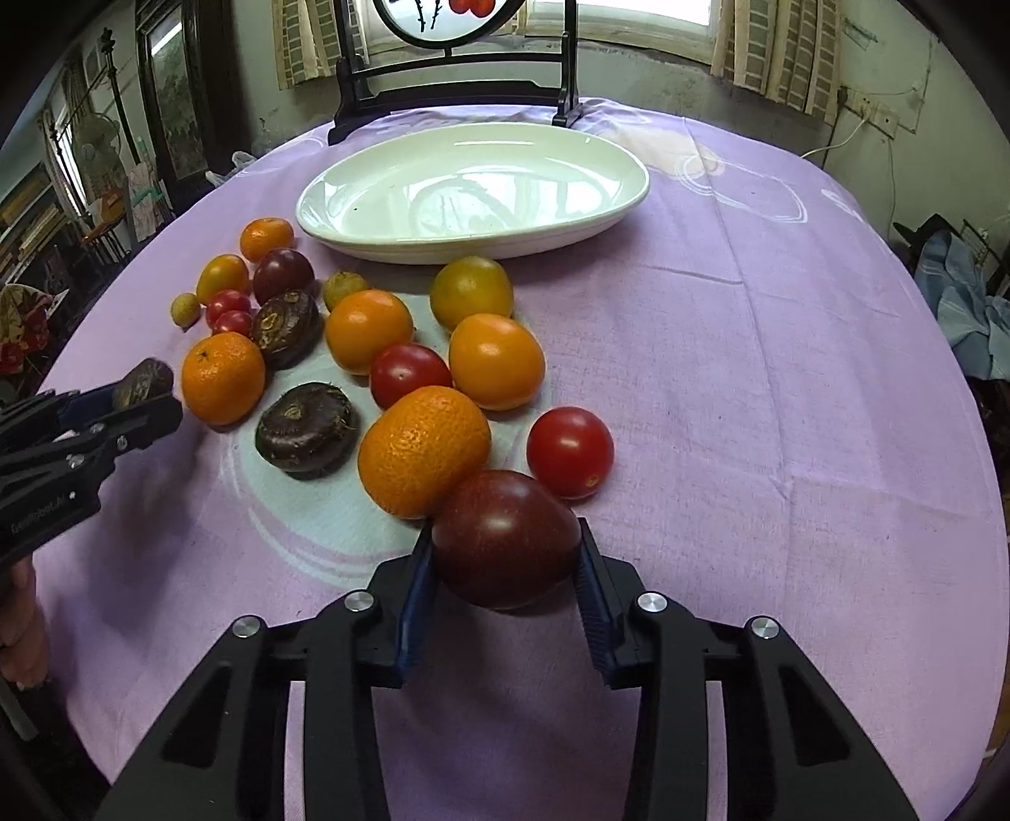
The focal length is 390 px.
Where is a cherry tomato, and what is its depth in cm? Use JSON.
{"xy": [226, 300], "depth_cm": 17.8}
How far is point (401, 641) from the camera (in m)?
0.068
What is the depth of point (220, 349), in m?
0.137
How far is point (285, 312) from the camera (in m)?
0.167
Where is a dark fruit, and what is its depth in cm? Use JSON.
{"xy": [506, 540], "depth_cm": 9.0}
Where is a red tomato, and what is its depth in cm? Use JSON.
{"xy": [569, 448], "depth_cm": 11.8}
